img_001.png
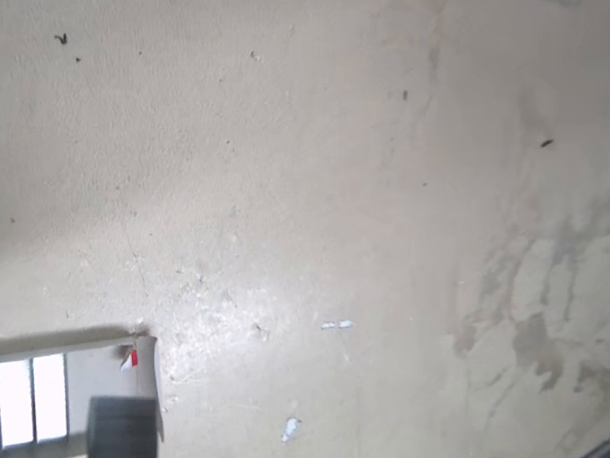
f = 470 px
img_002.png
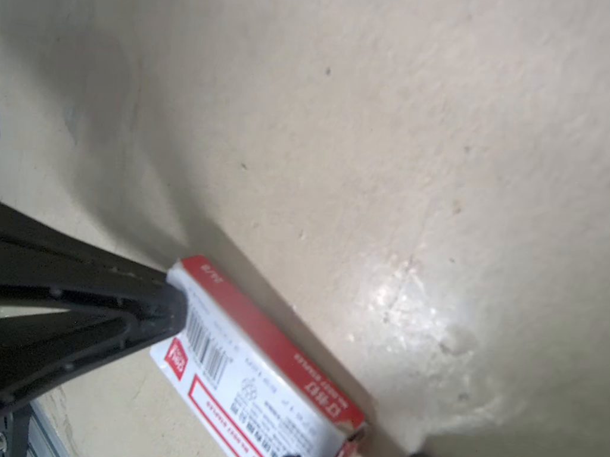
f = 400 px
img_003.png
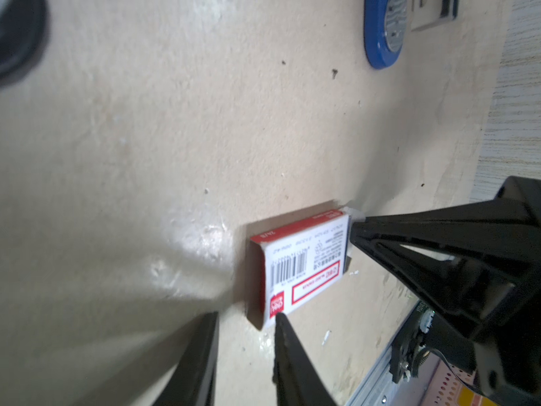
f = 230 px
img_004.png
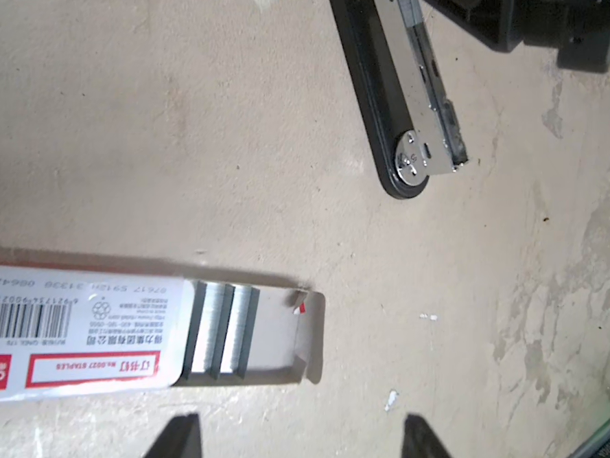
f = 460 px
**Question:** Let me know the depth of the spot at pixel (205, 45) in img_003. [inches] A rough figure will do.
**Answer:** Around 3 inches.

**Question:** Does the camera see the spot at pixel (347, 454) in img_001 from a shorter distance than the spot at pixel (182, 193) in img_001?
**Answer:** No.

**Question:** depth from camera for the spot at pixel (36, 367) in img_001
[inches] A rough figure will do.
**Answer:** Around 6 inches.

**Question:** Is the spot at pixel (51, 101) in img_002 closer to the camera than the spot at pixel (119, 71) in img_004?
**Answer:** No.

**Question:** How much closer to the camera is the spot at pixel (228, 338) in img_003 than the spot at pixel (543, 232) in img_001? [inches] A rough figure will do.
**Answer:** 8 inches.

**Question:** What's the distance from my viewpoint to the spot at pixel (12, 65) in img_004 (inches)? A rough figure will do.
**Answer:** Around 6 inches.

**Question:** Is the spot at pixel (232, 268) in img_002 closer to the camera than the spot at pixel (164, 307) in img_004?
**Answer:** Yes.

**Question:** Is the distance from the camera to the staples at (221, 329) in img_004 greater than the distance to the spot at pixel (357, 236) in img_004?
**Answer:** No.

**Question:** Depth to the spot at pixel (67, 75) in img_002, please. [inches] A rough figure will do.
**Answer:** Around 8 inches.

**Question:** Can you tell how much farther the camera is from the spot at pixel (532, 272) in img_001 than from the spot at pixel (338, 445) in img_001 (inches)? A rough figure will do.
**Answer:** Around 2 inches.

